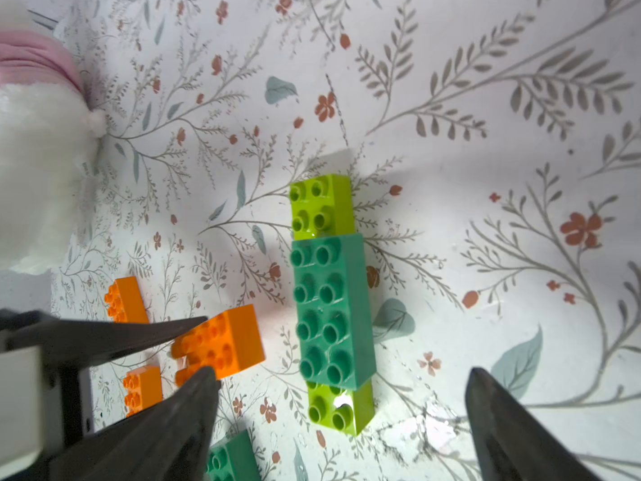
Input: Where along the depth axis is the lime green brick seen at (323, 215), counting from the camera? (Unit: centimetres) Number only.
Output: 16.0
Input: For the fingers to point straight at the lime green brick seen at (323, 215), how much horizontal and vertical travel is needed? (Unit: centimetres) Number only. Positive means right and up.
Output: -1.1, +1.6
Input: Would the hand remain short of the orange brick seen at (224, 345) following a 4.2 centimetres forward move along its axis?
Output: yes
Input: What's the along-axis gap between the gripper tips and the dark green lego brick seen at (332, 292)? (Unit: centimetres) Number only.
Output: 4.6
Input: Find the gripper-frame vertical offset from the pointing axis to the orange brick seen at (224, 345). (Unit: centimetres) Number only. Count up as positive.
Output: -4.8
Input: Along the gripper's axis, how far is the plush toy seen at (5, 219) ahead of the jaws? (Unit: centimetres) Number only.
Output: 19.7
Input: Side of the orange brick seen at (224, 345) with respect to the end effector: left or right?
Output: left
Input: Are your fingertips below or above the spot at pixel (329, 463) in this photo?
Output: above
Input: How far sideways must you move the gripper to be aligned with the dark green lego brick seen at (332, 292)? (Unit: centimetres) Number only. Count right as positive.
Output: -0.6
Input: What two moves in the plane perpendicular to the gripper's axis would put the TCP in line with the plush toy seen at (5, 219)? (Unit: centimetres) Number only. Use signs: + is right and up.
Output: -33.3, -4.8
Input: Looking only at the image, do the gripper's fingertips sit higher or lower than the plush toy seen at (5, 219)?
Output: lower
